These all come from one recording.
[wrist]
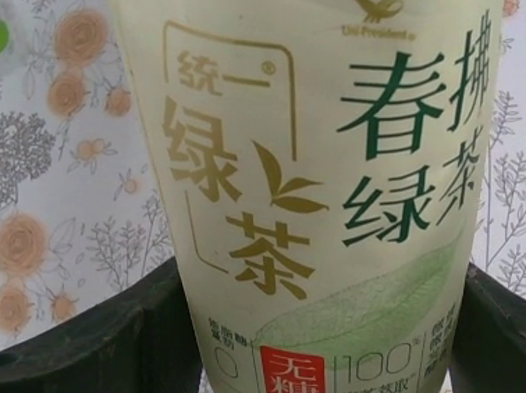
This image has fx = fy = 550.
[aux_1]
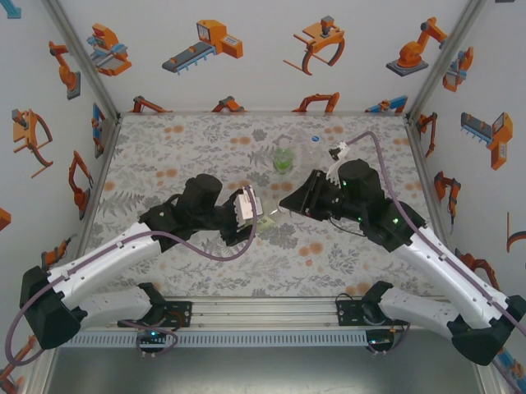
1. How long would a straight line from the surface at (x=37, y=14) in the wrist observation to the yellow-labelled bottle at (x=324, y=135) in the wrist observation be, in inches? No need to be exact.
roughly 15 inches
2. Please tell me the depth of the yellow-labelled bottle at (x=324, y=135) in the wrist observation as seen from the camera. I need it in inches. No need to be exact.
roughly 3 inches
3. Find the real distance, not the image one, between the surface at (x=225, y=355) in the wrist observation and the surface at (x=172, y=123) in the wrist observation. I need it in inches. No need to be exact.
roughly 2 inches
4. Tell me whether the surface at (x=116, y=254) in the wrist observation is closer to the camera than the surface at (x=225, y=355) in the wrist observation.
no
